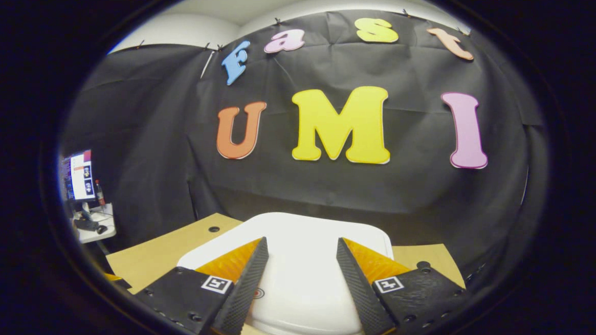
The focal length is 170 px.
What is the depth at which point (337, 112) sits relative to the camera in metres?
0.54

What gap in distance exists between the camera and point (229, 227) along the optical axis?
2.177 feet

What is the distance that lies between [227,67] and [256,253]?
1.15m

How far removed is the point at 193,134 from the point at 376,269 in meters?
1.10

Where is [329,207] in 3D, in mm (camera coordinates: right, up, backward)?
(114, -165, -573)

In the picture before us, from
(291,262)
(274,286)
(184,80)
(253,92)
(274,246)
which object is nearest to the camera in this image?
(274,286)

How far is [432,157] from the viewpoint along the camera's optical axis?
0.39 m

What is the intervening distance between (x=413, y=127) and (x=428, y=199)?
10.80 inches

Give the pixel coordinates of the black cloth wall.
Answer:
[143, 137]

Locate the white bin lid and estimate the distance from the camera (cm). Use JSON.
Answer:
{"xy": [307, 261], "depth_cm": 14.5}

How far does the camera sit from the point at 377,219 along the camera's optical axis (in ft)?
1.59

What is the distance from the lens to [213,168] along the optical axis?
81.9 centimetres

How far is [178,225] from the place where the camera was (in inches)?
31.94

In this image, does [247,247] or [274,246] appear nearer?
[247,247]

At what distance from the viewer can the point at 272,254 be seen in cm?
15.5

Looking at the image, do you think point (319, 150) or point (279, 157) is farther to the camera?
point (279, 157)

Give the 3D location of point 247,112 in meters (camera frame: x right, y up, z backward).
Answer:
(-0.241, 0.299, -0.709)

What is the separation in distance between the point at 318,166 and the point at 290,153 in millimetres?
128

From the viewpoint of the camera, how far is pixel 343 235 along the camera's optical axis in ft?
0.62
